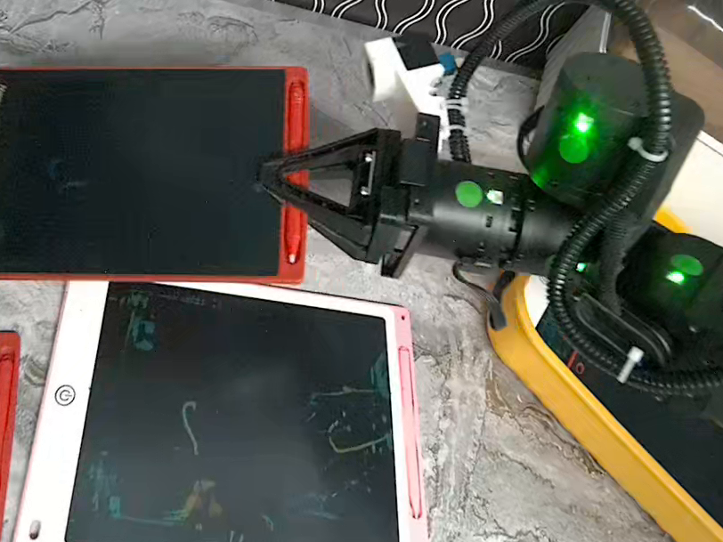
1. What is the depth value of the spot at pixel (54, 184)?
36.3 cm
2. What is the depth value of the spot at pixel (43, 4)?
49.9 cm
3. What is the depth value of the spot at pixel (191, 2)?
57.4 cm
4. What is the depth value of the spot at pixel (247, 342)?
44.3 cm
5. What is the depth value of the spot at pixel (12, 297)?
40.2 cm
